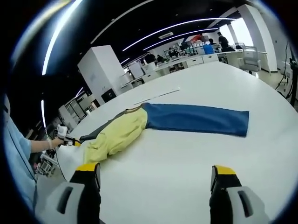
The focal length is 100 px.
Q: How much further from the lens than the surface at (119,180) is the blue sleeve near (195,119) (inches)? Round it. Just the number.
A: 2
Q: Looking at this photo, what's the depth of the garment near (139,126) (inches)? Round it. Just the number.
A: 13
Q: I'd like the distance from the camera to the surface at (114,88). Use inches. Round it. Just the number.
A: 103
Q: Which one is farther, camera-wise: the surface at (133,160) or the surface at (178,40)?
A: surface at (178,40)
